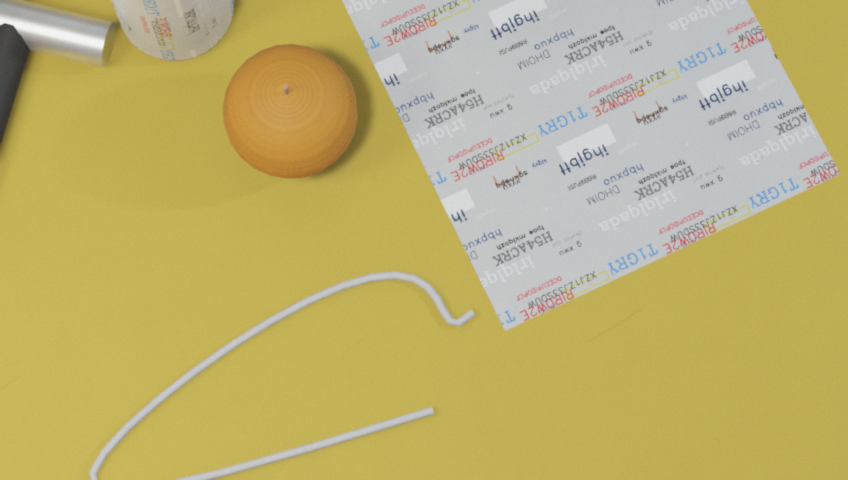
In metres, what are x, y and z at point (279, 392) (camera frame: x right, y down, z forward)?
(-0.079, 0.084, 1.203)

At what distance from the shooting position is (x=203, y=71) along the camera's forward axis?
1.25m

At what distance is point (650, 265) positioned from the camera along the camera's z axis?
1220mm

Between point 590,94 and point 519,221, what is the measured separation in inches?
3.35

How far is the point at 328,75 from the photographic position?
118.3 centimetres

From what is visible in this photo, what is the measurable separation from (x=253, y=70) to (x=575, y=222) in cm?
20.0

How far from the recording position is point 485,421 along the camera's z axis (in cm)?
119.9

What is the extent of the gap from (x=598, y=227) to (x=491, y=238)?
0.198ft

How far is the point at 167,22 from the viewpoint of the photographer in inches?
46.49

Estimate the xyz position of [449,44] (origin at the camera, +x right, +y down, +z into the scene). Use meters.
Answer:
(0.015, -0.112, 1.251)

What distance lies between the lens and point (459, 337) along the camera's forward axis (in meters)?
1.21

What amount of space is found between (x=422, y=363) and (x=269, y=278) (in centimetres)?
9.8

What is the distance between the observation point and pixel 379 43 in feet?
4.10

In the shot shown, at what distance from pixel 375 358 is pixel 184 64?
0.665 feet

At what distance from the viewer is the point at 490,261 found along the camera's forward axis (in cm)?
122.0

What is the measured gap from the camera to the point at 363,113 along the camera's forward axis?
4.072 ft

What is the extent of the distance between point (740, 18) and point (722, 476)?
10.40 inches

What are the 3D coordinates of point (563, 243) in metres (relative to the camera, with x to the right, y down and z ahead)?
(0.078, 0.002, 1.223)
